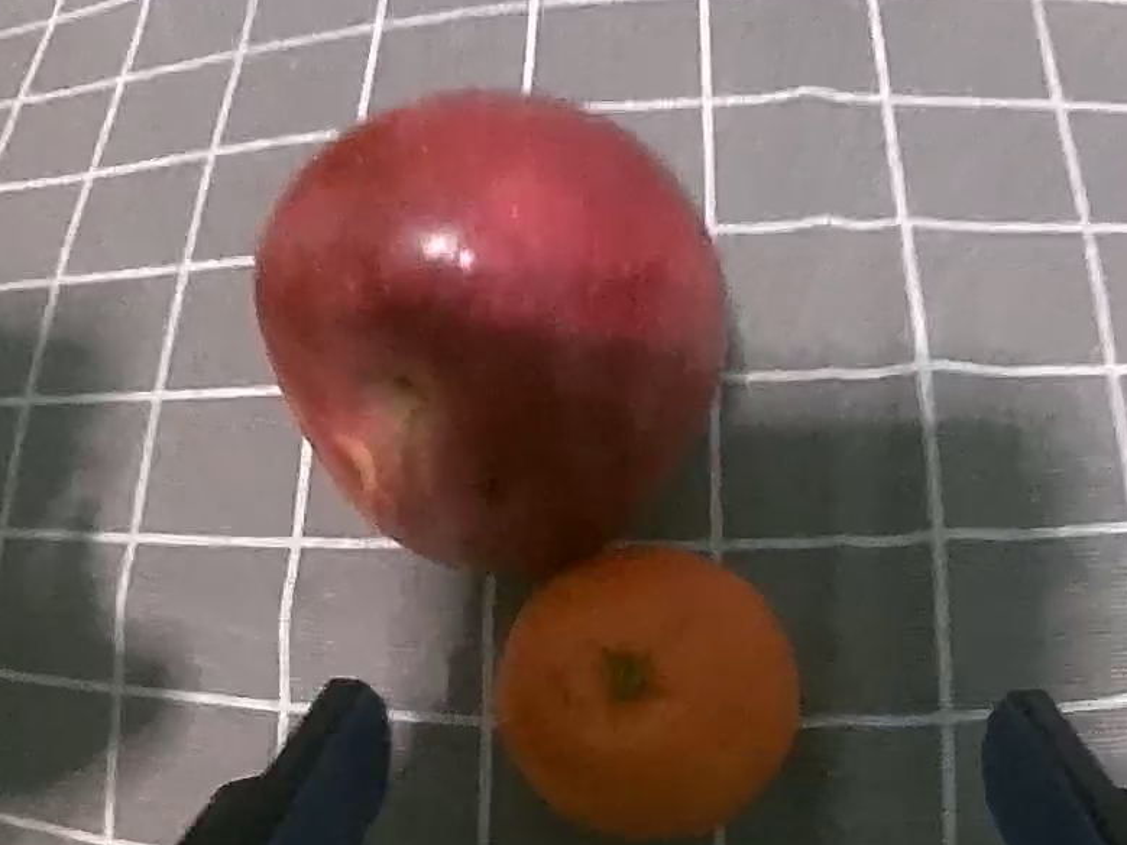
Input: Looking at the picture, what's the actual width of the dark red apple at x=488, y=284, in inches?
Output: It measures about 2.5 in.
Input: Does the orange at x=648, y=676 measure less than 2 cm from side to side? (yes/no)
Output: no
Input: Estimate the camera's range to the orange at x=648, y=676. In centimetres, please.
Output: About 11.2 cm.
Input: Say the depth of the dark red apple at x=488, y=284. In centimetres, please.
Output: Depth: 10.4 cm.
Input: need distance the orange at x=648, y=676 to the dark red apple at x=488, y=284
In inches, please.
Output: Roughly 2.1 in.
